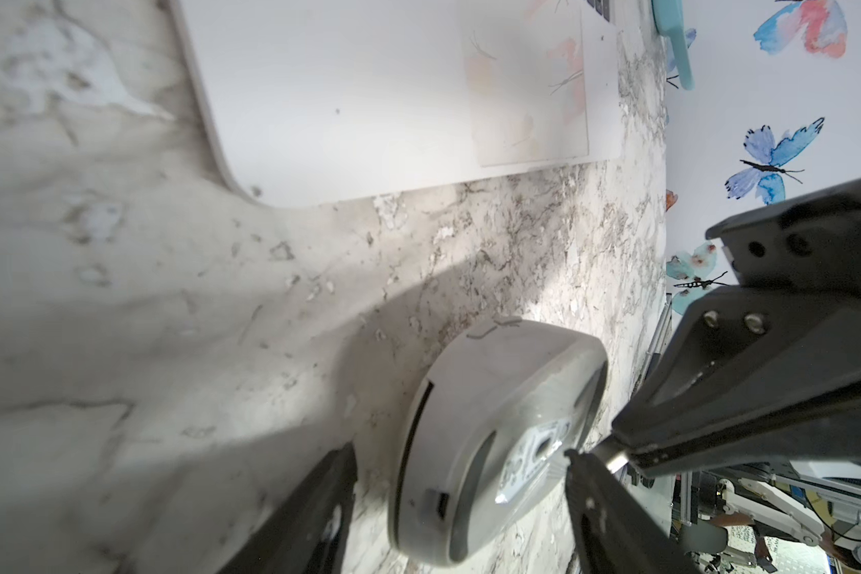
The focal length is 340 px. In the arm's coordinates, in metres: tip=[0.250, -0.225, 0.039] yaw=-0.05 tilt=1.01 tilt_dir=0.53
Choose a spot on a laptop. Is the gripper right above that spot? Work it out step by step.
Laptop: pixel (384, 76)
Spot straight below the gripper: (389, 439)
Offset right in the image ≈ -0.012 m
Offset up in the image ≈ 0.103 m
Image right, in the arm's axes = (cos(yaw), sin(yaw)) = (cos(-0.05), sin(-0.05)) = (0.999, -0.050)
Image up, in the arm's axes = (-sin(yaw), cos(yaw)) = (0.050, 0.999)
Move = offset right × image right + offset up × image up = -0.012 × (0.999, -0.050) + 0.103 × (0.050, 0.999) = (-0.007, 0.103) m
Goal = tip + move = (0.250, -0.225) + (-0.007, 0.103) = (0.243, -0.122) m
Length of the move = √((-0.007)² + 0.103²) = 0.103 m
Lined up (within 0.02 m)? 0.103 ≥ 0.02, so no
